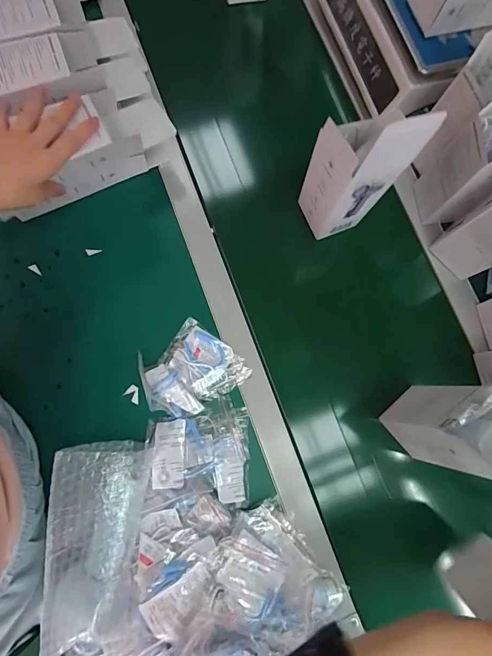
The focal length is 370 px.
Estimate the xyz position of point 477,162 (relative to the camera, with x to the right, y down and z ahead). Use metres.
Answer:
(0.284, -0.204, 0.432)

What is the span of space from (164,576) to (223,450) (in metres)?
0.14

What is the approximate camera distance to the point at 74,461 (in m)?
0.41

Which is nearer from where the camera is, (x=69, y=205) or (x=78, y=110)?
(x=78, y=110)

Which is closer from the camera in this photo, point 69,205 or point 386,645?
point 386,645

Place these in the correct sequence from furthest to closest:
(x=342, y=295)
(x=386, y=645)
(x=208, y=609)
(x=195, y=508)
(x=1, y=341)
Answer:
1. (x=342, y=295)
2. (x=1, y=341)
3. (x=195, y=508)
4. (x=208, y=609)
5. (x=386, y=645)

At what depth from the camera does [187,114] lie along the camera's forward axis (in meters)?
0.94

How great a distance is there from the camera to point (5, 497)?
14.42 inches

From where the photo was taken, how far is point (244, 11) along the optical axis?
0.70 m

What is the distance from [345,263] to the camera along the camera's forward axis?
0.73 m

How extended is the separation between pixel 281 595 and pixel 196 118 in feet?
3.33

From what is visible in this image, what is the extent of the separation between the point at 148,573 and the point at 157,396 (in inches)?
7.61

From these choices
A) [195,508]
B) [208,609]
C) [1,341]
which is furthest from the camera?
[1,341]

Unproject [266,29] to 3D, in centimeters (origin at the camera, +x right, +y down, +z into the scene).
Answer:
(4.3, -61.1, 73.2)

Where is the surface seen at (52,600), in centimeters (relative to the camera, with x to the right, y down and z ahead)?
(-19.9, 28.1, 40.6)

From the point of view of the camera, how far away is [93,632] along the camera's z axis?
0.40m

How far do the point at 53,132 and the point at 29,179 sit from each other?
59 mm

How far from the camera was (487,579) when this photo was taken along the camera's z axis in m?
0.40

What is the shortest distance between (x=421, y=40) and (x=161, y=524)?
28.70 inches

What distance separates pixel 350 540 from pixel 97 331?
1.574ft

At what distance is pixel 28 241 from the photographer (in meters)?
0.54

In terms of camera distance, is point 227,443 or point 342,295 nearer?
point 227,443

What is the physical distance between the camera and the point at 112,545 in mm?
405
